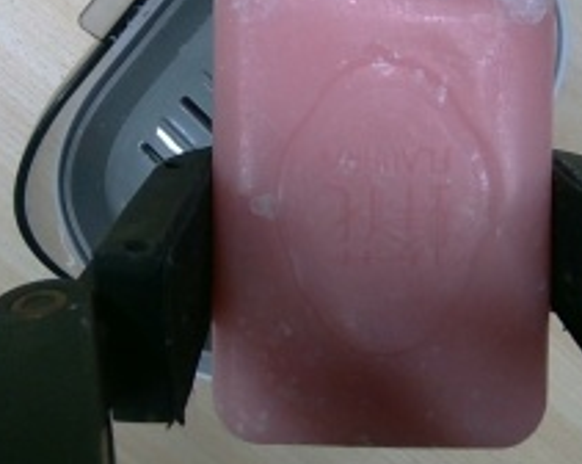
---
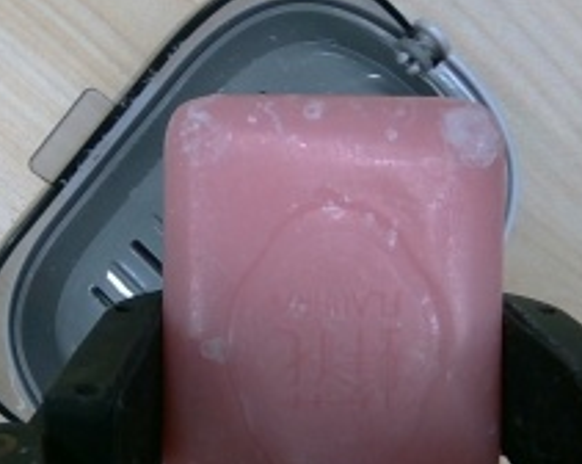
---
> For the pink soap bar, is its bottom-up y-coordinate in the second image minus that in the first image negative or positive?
negative
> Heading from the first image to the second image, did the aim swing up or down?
up
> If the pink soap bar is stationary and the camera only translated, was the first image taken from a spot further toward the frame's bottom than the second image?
yes
